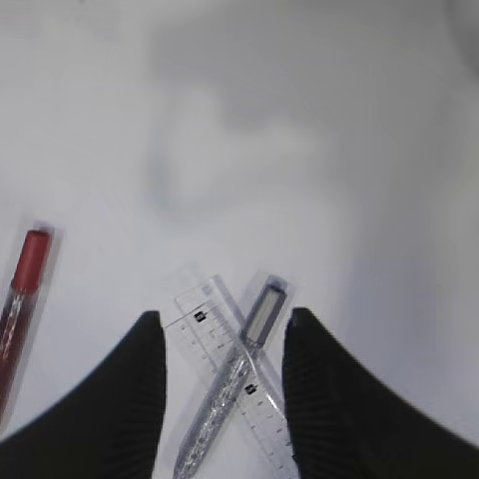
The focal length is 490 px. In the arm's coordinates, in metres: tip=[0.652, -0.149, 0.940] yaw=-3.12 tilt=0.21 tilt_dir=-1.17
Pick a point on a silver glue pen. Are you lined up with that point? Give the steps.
Silver glue pen: pixel (229, 383)
Spot straight below the gripper: (239, 207)
Error right in the picture ≈ -0.005 m
Error up in the picture ≈ -0.091 m
Picture right, in the arm's axes = (cos(yaw), sin(yaw)) = (cos(-3.12), sin(-3.12)) = (-1.000, -0.022)
Picture up, in the arm's axes = (-sin(yaw), cos(yaw)) = (0.022, -1.000)
Move = error right × picture right + error up × picture up = -0.005 × (-1.000, -0.022) + (-0.091) × (0.022, -1.000) = (0.003, 0.091) m
New position = tip + move = (0.652, -0.149) + (0.003, 0.091) = (0.655, -0.058) m
Distance to move = √(0.003² + 0.091²) = 0.091 m
Lined up (within 0.02 m)? 0.091 ≥ 0.02, so no
